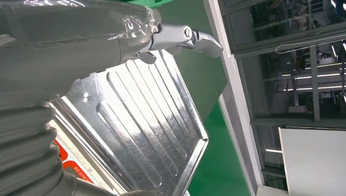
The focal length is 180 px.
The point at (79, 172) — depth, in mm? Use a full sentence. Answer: In this image, the depth of the point at (79, 172) is roughly 204 mm.
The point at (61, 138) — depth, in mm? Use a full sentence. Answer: In this image, the depth of the point at (61, 138) is roughly 186 mm.
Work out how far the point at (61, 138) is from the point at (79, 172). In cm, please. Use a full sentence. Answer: The point at (61, 138) and the point at (79, 172) are 5 cm apart.
